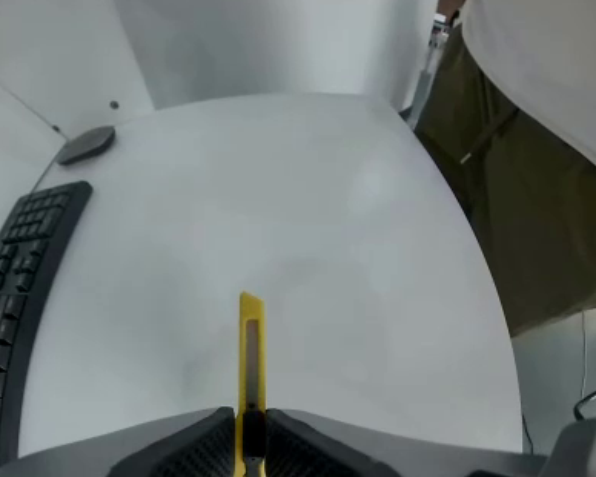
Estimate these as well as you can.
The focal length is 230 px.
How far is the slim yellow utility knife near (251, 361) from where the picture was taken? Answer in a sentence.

It's about 99 mm away.

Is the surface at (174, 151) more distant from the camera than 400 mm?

no

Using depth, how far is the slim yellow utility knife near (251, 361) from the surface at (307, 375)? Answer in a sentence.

It comes to 48 mm.

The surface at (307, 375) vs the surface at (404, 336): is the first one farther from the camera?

no

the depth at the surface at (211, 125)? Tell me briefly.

286 mm.

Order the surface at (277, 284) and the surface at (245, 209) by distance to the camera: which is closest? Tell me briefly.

Should be the surface at (277, 284).

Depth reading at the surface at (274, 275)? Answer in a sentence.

The depth is 166 mm.

